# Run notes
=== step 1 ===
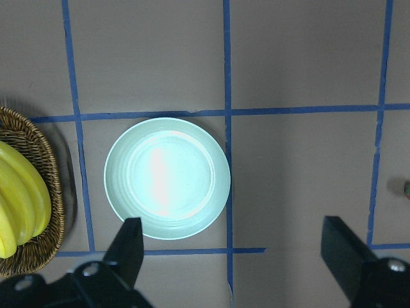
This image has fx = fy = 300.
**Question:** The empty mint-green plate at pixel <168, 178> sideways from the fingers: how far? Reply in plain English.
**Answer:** Should be 8.7 centimeters to the left.

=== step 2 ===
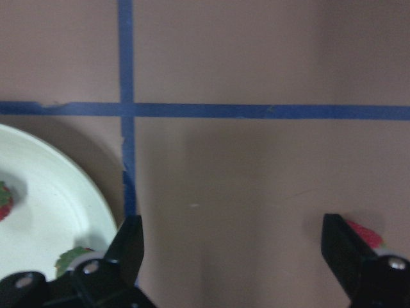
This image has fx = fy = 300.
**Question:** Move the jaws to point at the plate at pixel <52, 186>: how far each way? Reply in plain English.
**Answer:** That's 12.9 centimeters to the left and 0.1 centimeters up.

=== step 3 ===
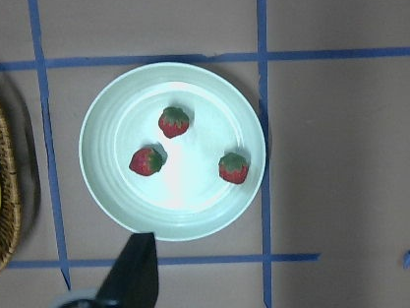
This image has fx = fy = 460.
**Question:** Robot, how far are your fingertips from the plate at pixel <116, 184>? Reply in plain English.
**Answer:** Something like 39.2 centimeters.

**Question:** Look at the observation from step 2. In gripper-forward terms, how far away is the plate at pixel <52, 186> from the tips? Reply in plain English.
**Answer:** Approximately 6.0 centimeters.

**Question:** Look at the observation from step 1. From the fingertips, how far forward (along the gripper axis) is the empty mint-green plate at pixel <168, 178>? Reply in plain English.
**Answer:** 31.9 centimeters.

